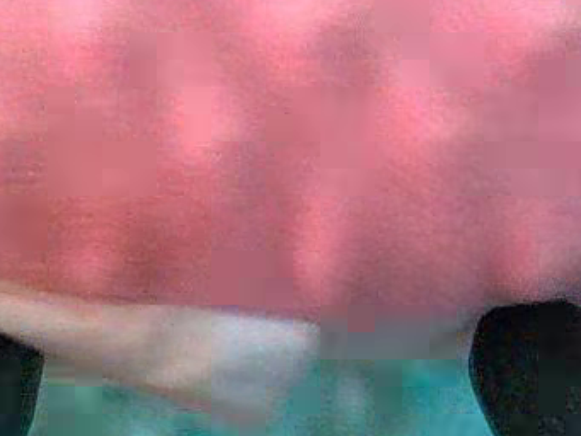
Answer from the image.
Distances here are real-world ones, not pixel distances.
Between the spot at pixel column 104, row 208 and the spot at pixel column 60, row 327, the distance is 1.5 cm.
The direct distance between the spot at pixel column 293, row 275 and the spot at pixel column 237, row 191 works out to 1.1 cm.
The spot at pixel column 292, row 53 sits 7.9 cm from the camera.
The distance from the camera to the spot at pixel column 104, row 208 is 7.1 cm.
Along the camera's viewing axis, the spot at pixel column 57, row 329 is 7.5 cm out.
From the lens, the spot at pixel column 293, row 275 is about 7.7 cm away.
